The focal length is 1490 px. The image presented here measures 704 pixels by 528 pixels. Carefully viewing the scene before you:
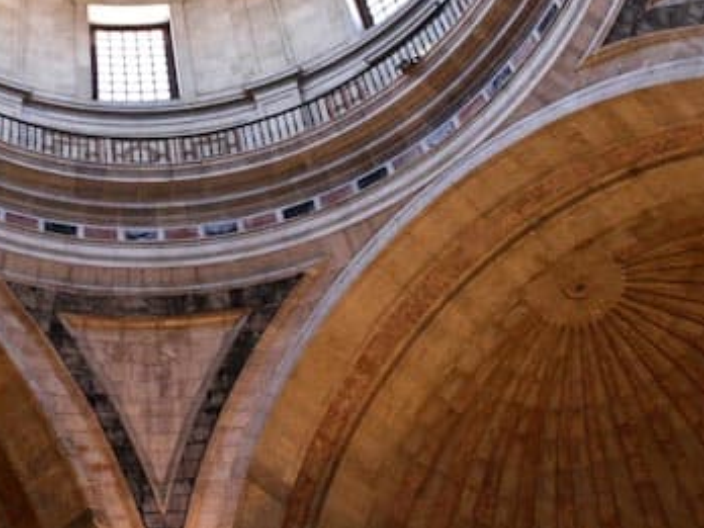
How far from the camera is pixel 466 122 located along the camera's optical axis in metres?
14.1

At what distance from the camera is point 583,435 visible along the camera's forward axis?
1528cm

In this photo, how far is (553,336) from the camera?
591 inches

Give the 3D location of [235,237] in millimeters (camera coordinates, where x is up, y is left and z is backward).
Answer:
(262, 1159, -14867)

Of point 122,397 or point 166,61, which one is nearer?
point 122,397

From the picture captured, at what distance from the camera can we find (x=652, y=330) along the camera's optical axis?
1494 cm

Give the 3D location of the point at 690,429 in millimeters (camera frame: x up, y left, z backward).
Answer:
(-1597, -3280, -15164)

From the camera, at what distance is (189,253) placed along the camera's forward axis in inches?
581

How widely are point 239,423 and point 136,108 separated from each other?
15.4 ft

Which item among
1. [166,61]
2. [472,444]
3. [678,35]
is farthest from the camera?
[166,61]

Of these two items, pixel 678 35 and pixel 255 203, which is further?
pixel 255 203

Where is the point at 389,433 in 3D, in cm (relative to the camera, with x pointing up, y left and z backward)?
(-162, -34, -1462)

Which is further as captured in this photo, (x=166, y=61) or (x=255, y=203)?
(x=166, y=61)

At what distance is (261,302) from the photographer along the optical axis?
14394 mm

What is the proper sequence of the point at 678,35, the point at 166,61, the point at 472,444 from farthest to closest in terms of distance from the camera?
the point at 166,61, the point at 472,444, the point at 678,35

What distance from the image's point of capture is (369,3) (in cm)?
1784

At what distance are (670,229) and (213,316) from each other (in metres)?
4.36

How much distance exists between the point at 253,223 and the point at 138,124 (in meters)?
2.59

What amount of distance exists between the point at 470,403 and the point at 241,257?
8.69ft

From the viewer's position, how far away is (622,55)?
12859 mm

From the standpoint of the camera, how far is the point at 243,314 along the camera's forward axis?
47.2 feet

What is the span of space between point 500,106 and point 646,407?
11.5 ft

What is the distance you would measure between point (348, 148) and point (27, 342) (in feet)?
12.3
